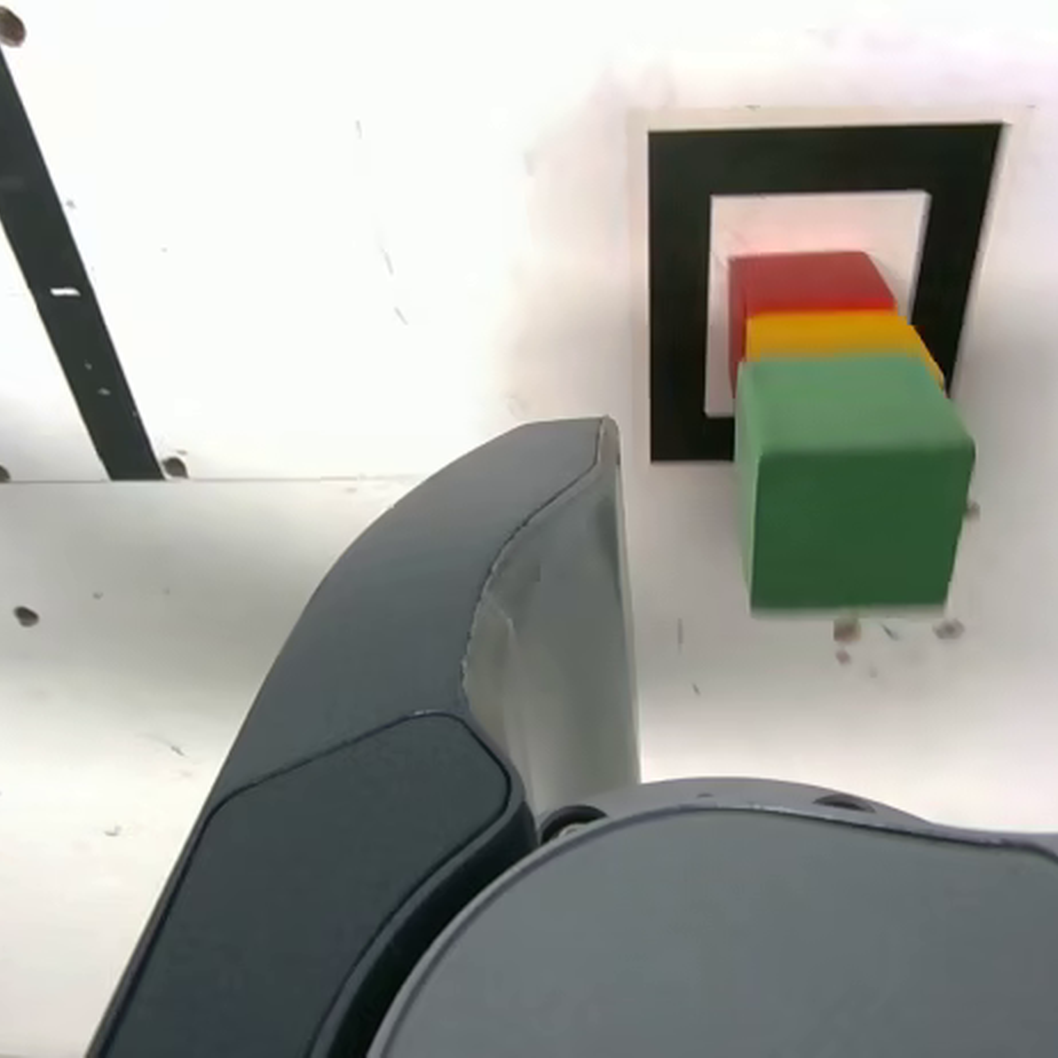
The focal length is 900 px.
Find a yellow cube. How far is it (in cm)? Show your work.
Pixel: (830, 333)
Opposite edges: (748, 324), (927, 349)
Span in pixels = sqrt((927 - 748)**2 + (349 - 324)**2) = 181 px
Physical span ~ 4.4 cm
Distance from the camera = focal length * physical span / span in pixels = 900 * 4.4 / 181 = 21.9 cm
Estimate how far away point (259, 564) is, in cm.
33.0
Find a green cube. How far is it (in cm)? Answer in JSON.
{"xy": [864, 486], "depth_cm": 18.1}
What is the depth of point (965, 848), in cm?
5.7
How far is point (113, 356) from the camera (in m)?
0.283
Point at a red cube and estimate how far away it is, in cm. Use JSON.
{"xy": [807, 285], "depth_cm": 24.4}
